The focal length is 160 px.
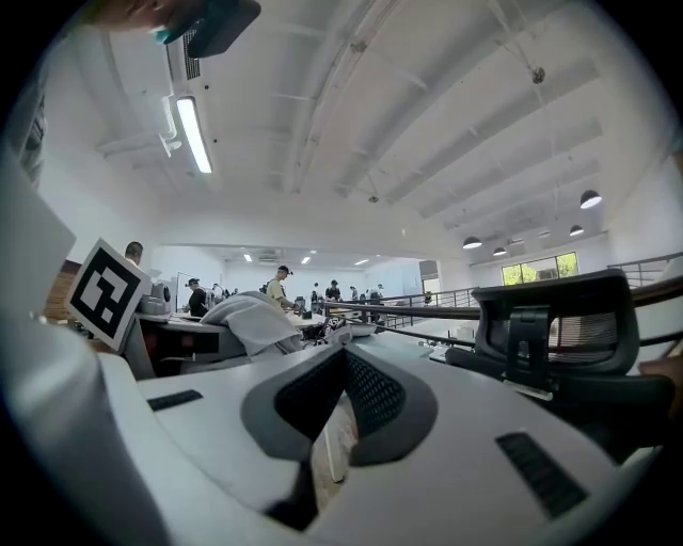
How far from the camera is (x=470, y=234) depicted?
5631 mm

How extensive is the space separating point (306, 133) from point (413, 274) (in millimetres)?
5989

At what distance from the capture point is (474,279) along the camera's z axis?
629.4 centimetres

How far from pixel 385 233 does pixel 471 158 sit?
120.34 inches

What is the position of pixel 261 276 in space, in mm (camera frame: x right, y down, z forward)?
(-3632, 434, 6681)

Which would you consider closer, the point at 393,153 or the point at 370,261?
the point at 393,153

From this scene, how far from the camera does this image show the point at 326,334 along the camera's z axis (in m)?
1.210

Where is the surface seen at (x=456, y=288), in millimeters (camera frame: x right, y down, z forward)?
(4885, 938, 6143)

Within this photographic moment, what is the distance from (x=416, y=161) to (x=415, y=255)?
3088mm

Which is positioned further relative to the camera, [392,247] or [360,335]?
[392,247]

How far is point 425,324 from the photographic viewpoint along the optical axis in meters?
5.473

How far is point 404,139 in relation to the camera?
8.405ft

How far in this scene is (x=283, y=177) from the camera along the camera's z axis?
127.89 inches

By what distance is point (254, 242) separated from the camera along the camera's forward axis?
3.601 metres

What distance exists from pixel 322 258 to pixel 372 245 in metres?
2.362

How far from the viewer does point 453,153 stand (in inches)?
105.79

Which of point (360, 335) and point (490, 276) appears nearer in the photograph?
point (360, 335)

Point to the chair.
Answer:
(554,319)
